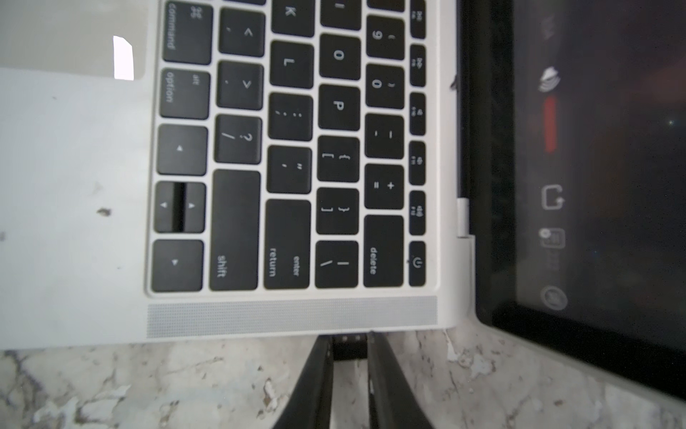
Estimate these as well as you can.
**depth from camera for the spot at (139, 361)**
Close to 88 millimeters.

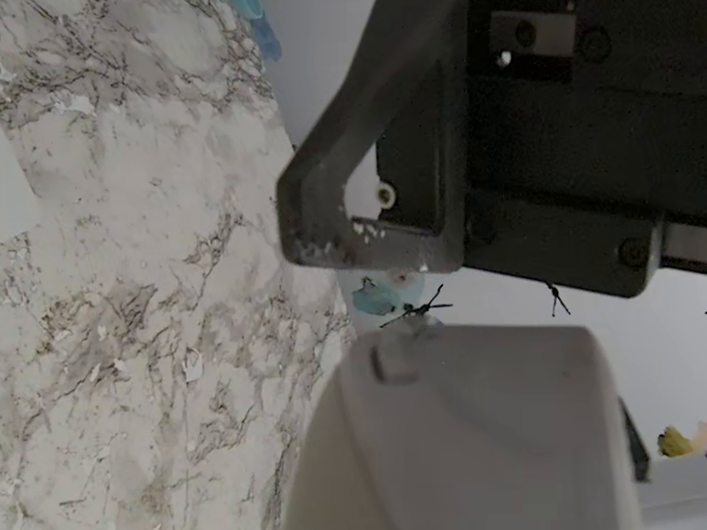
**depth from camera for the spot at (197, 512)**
Close to 441 millimeters.

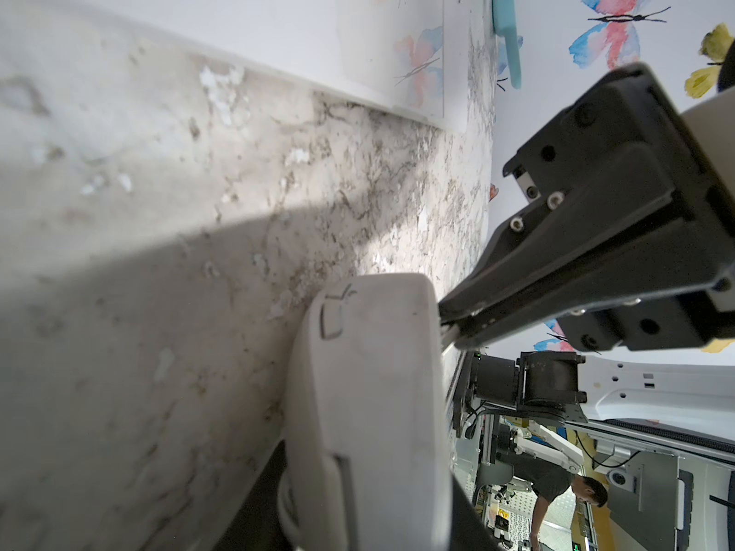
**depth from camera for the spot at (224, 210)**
Close to 70 millimeters.

